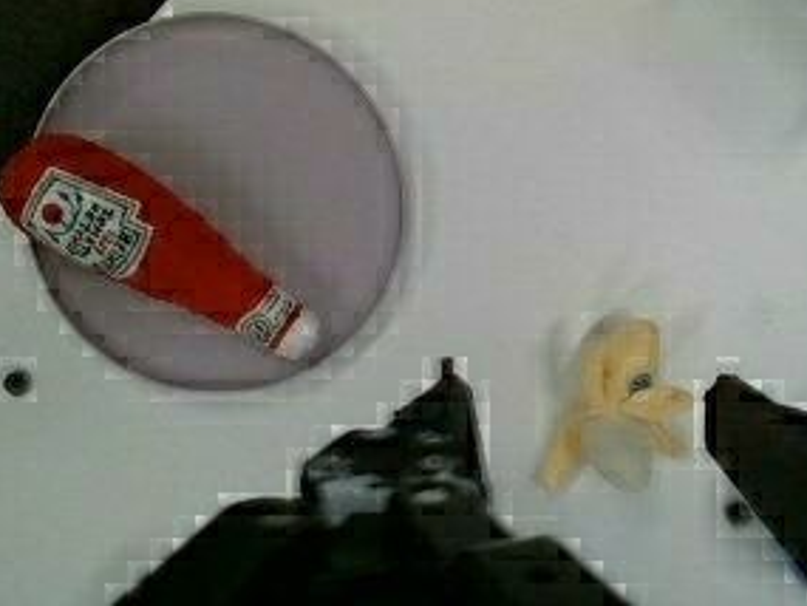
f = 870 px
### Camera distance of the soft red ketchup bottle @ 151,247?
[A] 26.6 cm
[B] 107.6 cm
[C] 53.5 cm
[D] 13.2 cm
C

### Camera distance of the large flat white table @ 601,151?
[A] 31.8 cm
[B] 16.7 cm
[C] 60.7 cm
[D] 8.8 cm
C

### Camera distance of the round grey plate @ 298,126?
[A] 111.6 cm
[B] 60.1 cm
B

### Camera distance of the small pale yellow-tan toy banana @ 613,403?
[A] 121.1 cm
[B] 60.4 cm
B

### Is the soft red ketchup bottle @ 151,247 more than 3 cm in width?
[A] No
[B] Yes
B

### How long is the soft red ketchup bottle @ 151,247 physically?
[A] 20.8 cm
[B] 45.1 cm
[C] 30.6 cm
A

